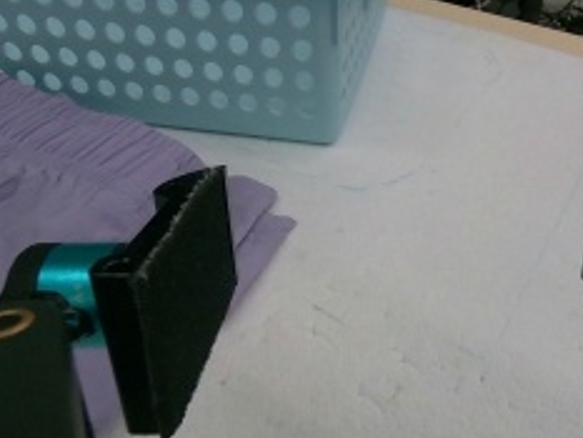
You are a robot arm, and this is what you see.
Prompt: Along the viewing direction, how far away is the surface at (306, 266)?
Response: About 22.1 cm.

Prompt: Tell me how far it is between the surface at (579, 1) and the surface at (466, 266).
Response: About 214.5 cm.

Prompt: Give the depth of the surface at (521, 91) relative to the camera.
Response: About 31.5 cm.

Prompt: In this photo, does the surface at (228, 386) lie less than 8 cm from the point the shot was taken from? Reply YES or NO.
Response: NO.

Prompt: What depth does the camera see the surface at (51, 83) at?
Response: About 30.0 cm.

